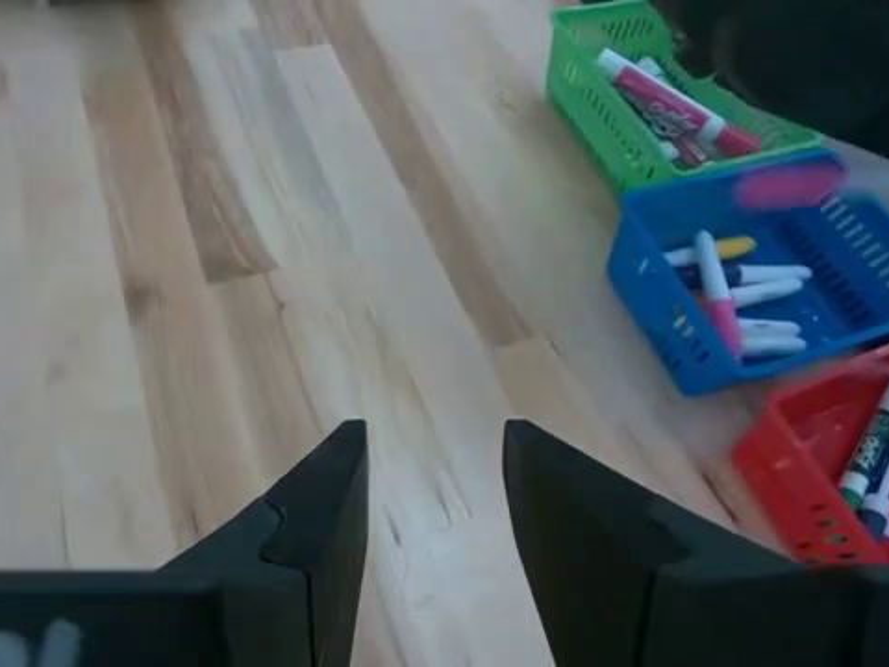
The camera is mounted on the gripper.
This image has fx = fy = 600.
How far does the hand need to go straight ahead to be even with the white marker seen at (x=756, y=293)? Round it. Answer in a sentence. Along where the gripper points, the separation between its tips and the white marker seen at (x=756, y=293) is 0.24 metres.
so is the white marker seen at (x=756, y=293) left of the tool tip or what no
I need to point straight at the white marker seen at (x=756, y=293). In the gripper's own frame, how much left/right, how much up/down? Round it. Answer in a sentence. The alignment correction needed for the white marker seen at (x=756, y=293) in the gripper's own frame is 0.21 metres right and 0.04 metres down.
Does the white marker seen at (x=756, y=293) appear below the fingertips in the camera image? No.
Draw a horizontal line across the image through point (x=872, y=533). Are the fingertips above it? Yes.
